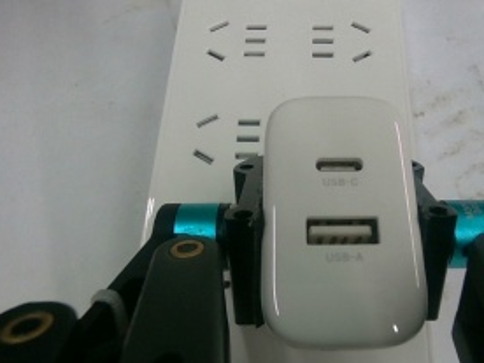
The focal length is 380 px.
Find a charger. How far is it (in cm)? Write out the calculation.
Pixel: (342, 265)
Edges: (265, 223), (416, 223)
Span in the image = 416 − 265 = 151 px
Physical span ≈ 3.1 cm
Distance from the camera = focal length × physical span ÷ span in the image = 380 × 3.1 ÷ 151 = 7.8 cm
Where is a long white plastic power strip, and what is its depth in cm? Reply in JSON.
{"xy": [270, 51], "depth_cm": 14.0}
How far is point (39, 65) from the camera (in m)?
0.18
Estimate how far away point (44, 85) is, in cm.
17.3
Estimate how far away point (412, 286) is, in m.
0.07
